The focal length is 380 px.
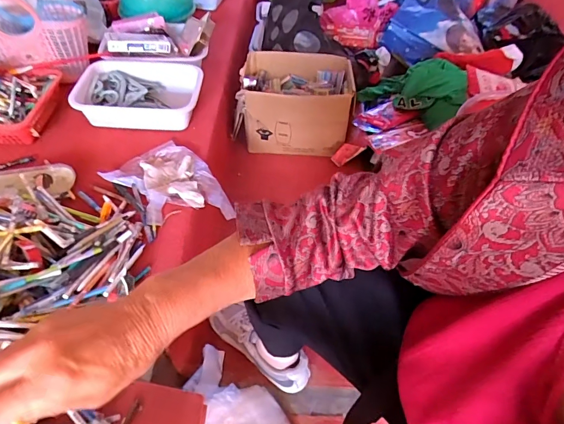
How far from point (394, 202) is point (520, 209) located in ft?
0.360

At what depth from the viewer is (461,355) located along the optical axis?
9.71 inches

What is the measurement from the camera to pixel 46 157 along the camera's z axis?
0.905 meters

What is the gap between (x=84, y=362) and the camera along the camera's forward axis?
0.241 m

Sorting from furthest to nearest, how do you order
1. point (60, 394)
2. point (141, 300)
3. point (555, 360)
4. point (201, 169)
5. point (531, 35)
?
point (531, 35)
point (201, 169)
point (141, 300)
point (60, 394)
point (555, 360)

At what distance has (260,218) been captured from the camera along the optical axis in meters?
0.343

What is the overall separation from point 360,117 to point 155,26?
25.78 inches

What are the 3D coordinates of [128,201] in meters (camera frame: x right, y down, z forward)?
(-0.310, -0.021, 0.762)

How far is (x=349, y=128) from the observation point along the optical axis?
1132 millimetres

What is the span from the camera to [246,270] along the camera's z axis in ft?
1.038

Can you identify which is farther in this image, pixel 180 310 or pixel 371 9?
pixel 371 9

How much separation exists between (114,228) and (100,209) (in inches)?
3.32

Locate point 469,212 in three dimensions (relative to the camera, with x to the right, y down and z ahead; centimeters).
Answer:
(9.6, 0.0, 19.4)

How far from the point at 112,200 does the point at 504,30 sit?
1474 millimetres

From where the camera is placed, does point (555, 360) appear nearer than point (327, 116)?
Yes

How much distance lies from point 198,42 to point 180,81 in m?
0.111

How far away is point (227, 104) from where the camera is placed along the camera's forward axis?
1078mm

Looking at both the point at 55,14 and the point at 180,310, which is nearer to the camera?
the point at 180,310

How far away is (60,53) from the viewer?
97.0cm

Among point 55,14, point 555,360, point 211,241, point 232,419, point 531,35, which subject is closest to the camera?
point 555,360

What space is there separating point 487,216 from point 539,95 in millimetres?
61

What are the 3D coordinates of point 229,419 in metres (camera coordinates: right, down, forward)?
(-0.089, 0.356, 0.649)

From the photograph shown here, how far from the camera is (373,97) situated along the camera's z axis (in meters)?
1.223
